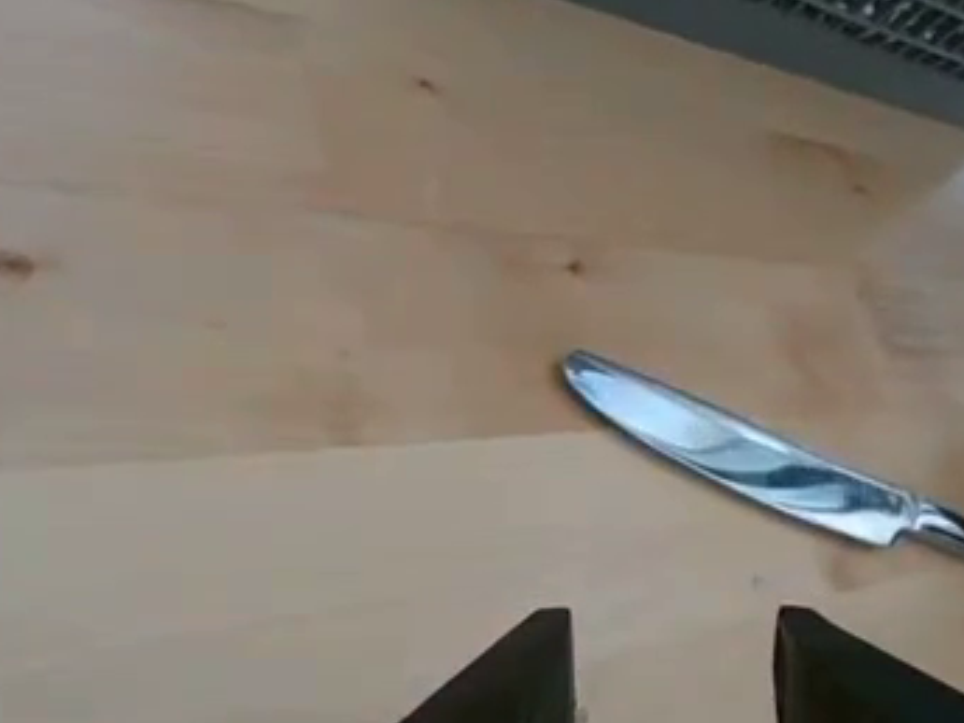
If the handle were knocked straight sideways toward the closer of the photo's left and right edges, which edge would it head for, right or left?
right
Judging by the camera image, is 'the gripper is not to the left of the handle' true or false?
false
